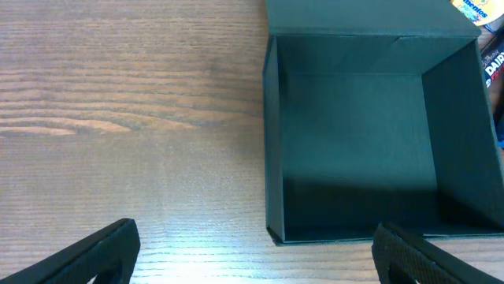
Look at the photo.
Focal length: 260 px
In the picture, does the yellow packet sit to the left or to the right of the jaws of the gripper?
right
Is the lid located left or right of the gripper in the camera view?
right
